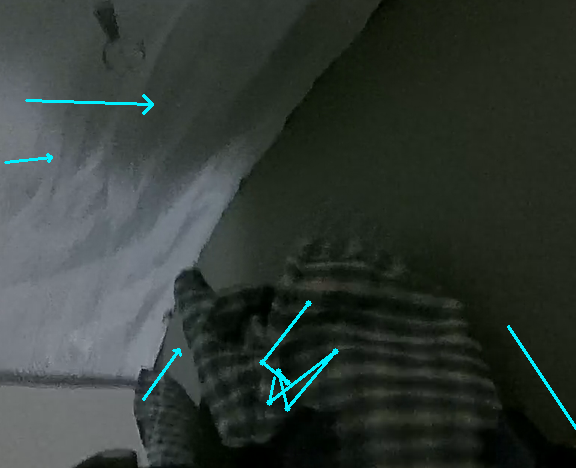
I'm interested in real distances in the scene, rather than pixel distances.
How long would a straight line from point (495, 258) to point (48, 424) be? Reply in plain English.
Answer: It comes to 72.7 cm.
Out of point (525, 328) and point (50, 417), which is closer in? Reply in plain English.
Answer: Point (525, 328) is closer to the camera.
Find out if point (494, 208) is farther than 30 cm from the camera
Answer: No
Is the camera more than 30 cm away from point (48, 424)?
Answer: Yes
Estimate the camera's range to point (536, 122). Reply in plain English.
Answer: The depth is 18.3 cm.
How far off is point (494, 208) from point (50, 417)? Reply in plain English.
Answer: About 73.0 cm, straight-line.
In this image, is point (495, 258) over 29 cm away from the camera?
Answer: No
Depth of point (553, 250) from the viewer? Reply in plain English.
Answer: Approximately 16.8 cm.
